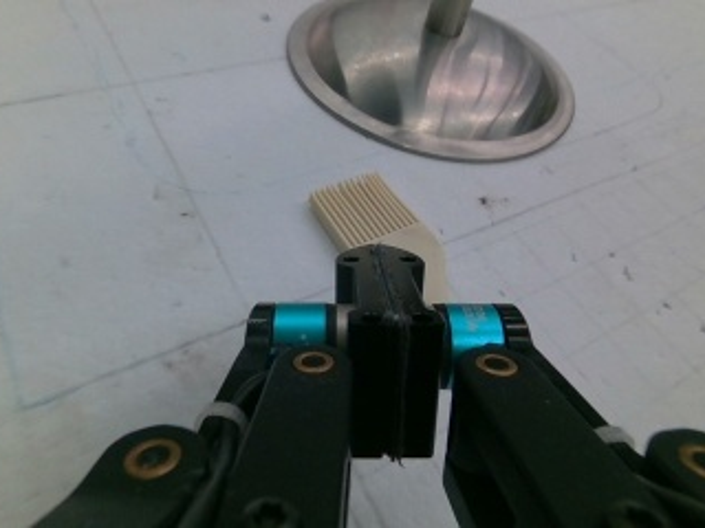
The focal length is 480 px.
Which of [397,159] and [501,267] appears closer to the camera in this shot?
[501,267]

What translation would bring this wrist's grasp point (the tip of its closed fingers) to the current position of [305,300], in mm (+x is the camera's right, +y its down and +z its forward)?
(-19, 4, 39)

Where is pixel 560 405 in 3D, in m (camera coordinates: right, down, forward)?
(0.027, 0.018, 0.062)

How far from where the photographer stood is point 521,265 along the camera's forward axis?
0.18 meters

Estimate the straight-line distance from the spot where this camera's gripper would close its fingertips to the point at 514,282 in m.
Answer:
0.08

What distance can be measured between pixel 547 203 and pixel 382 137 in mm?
74

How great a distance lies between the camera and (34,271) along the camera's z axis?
0.14m

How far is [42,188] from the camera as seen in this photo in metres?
0.16

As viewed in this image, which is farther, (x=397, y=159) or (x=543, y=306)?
(x=397, y=159)

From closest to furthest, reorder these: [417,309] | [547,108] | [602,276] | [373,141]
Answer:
[417,309] → [602,276] → [373,141] → [547,108]

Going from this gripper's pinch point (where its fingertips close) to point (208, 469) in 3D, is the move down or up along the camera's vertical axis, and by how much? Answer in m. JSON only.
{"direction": "down", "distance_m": 0.016}

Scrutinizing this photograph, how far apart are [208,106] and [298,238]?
0.08m

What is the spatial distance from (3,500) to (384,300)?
10.2 centimetres

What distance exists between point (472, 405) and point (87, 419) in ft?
0.34

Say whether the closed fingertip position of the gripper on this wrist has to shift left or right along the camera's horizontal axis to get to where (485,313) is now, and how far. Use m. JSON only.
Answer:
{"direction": "right", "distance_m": 0.019}

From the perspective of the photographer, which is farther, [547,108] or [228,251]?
[547,108]

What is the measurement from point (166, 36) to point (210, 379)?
178mm

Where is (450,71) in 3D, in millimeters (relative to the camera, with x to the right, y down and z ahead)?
(47, -94, 234)

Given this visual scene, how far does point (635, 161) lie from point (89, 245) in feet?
0.78

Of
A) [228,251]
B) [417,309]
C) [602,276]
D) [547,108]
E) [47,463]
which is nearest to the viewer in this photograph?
[417,309]

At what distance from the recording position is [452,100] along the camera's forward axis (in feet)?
0.73

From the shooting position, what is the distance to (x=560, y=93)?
25.0 cm

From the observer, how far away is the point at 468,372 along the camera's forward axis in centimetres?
6.9

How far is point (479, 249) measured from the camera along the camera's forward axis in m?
0.18

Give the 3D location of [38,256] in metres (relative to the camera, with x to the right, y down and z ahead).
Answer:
(-0.099, -0.002, 0.144)

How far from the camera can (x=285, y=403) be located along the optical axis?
6.0cm

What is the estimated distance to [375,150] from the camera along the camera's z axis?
0.664 feet
